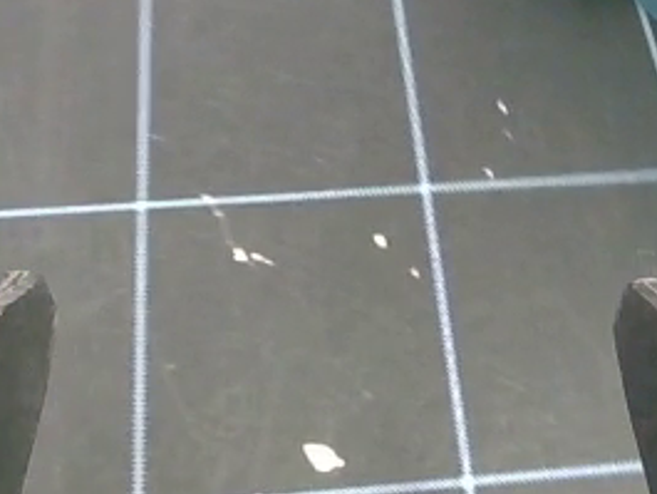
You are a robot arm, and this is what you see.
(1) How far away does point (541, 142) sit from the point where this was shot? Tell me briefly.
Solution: It's roughly 14.7 inches from the lens.
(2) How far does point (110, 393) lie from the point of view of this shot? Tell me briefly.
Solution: I'd say 12.7 inches.
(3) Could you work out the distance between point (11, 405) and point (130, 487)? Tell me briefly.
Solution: It comes to 7.2 inches.
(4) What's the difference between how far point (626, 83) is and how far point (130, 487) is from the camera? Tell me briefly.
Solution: Approximately 3.0 inches.
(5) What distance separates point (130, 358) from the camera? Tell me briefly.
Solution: The depth is 13.0 inches.
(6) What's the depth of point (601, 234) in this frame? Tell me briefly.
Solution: That's 14.0 inches.
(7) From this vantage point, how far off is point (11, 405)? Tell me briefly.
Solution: Maybe 5.3 inches.
